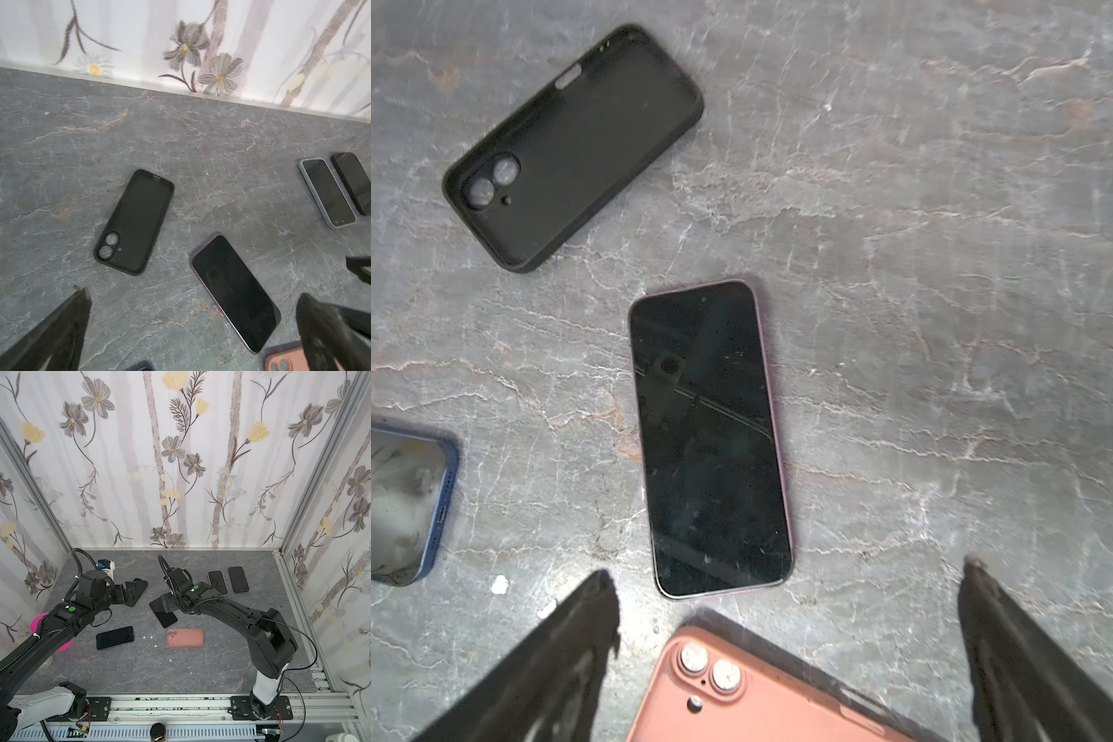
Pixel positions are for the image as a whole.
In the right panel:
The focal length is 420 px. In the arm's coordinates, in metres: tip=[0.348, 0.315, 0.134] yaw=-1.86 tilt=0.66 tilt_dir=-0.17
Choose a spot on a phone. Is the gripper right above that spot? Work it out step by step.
Phone: at (711, 436)
Spot straight below the gripper: (801, 510)
Gap right in the picture ≈ -0.045 m
Gap up in the picture ≈ 0.033 m
Picture right, in the arm's axes = (cos(yaw), sin(yaw)) = (cos(-1.86), sin(-1.86)) = (-0.285, -0.958)
Picture up, in the arm's axes = (-sin(yaw), cos(yaw)) = (0.958, -0.285)
Move = gap right · picture right + gap up · picture up = -0.045 · (-0.285, -0.958) + 0.033 · (0.958, -0.285) = (0.044, 0.034) m
Goal = tip + move = (0.348, 0.315) + (0.044, 0.034) = (0.392, 0.349) m
Length of the move = √(0.044² + 0.034²) = 0.056 m
Lined up (within 0.02 m)? 0.056 ≥ 0.02, so no
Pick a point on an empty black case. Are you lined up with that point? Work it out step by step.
Empty black case: at (572, 146)
Spot straight below the gripper: (801, 510)
Gap right in the picture ≈ -0.135 m
Gap up in the picture ≈ 0.195 m
Picture right, in the arm's axes = (cos(yaw), sin(yaw)) = (cos(-1.86), sin(-1.86)) = (-0.285, -0.958)
Picture up, in the arm's axes = (-sin(yaw), cos(yaw)) = (0.958, -0.285)
Move = gap right · picture right + gap up · picture up = -0.135 · (-0.285, -0.958) + 0.195 · (0.958, -0.285) = (0.225, 0.074) m
Goal = tip + move = (0.348, 0.315) + (0.225, 0.074) = (0.573, 0.389) m
Length of the move = √(0.225² + 0.074²) = 0.237 m
Lined up (within 0.02 m)? 0.237 ≥ 0.02, so no
